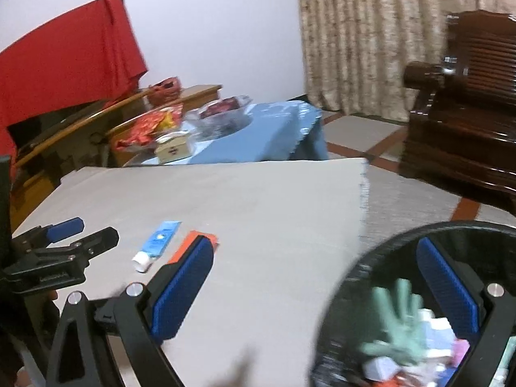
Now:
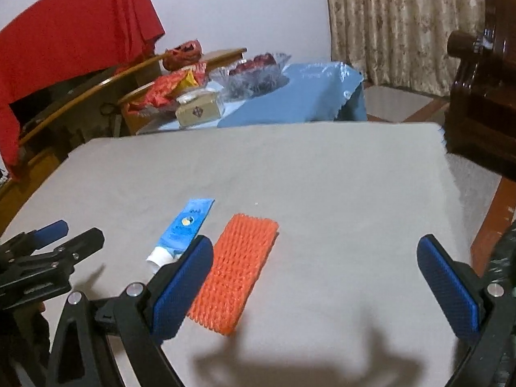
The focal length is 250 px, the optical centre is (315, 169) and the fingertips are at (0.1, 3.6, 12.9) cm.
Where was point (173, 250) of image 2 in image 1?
[152, 258]
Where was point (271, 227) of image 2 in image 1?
[213, 239]
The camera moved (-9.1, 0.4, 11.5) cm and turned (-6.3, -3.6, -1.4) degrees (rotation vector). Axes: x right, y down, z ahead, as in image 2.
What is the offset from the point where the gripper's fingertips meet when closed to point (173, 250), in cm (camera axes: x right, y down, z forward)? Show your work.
Match in image 1: (152, 258)
Lens distortion: too large to triangulate
Depth by eye ≈ 24.6 cm
Right of the camera ≈ -16.7 cm
Down from the camera ≈ 9.5 cm
From the fingertips = (right, down, depth) - fingertips = (-16.7, 9.5, 24.6) - (0.1, 3.6, 12.9) = (-16.8, 5.9, 11.7) cm
Between the fingers? no
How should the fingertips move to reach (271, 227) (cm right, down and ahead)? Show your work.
Match in image 1: (213, 239)
Lens distortion: too large to triangulate
Depth by eye ≈ 25.1 cm
Right of the camera ≈ -4.6 cm
Down from the camera ≈ 5.9 cm
From the fingertips = (right, down, depth) - fingertips = (-4.6, 5.9, 25.1) - (0.1, 3.6, 12.9) = (-4.7, 2.3, 12.2) cm
Between the fingers? no
